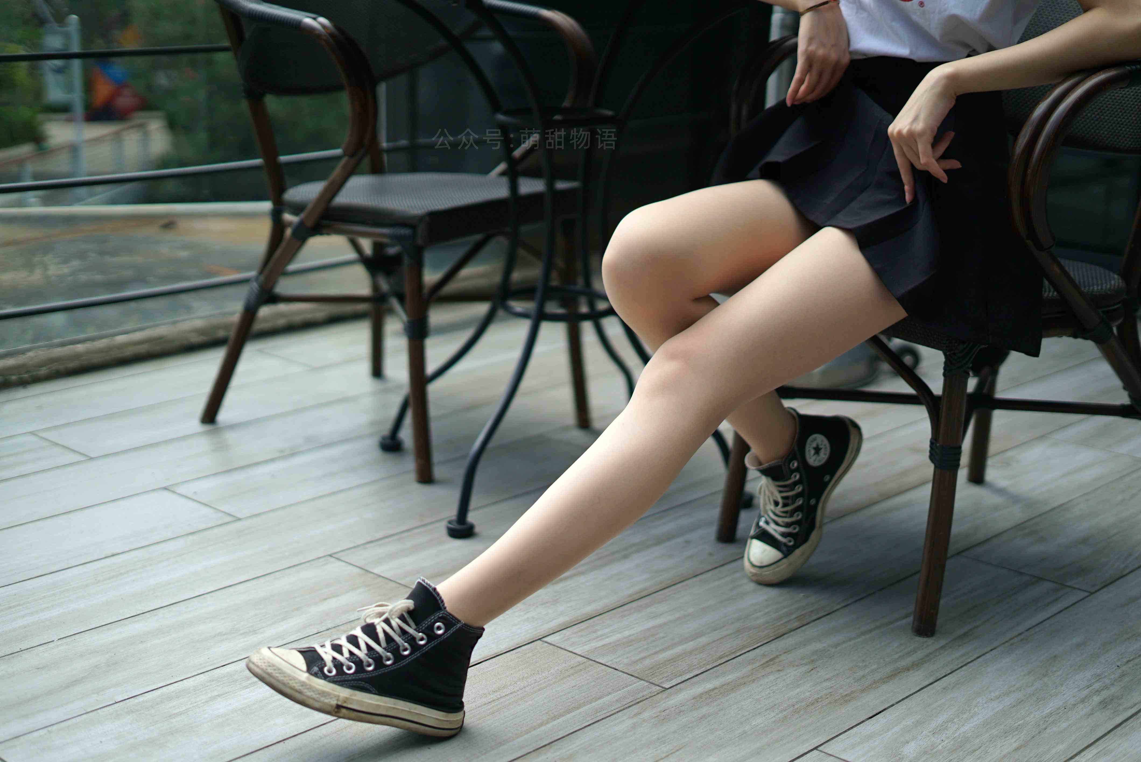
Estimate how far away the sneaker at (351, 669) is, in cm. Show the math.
Opposite edges: (246, 661), (470, 659)
Real size across the view: about 24.3 cm
Size in the image = sqrt((470 - 246)^2 + (661 - 659)^2) = 224 px
Focal length: about 1580 px
Depth = focal length * real size / size in the image = 1580 * 24.3 / 224 = 171.4 cm
